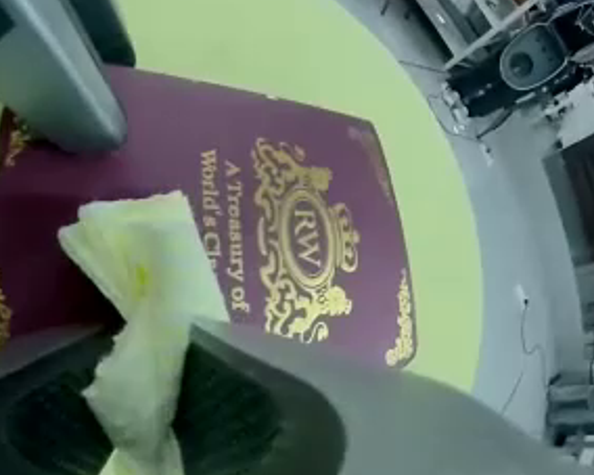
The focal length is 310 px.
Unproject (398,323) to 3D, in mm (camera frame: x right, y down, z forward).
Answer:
(58, 48, 191)

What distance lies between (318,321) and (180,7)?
0.242m

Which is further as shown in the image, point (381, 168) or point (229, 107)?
point (381, 168)

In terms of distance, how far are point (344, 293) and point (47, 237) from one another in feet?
0.450

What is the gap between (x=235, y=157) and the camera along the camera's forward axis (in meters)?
0.141

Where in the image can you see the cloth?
(136, 298)

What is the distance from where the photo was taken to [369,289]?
180 millimetres

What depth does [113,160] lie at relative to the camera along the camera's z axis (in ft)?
0.343

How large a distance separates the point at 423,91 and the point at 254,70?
2.287 m

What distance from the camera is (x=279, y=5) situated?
0.884ft

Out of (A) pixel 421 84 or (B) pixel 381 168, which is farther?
(A) pixel 421 84

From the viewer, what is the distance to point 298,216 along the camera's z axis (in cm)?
15.8

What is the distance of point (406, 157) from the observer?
32.8cm

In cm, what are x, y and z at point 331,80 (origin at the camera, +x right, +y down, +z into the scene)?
(4.0, -14.2, 28.4)

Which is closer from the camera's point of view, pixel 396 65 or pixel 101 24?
pixel 101 24

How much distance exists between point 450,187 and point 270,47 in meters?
0.254

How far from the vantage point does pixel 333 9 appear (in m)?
0.327

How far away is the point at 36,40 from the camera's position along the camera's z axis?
0.048 metres
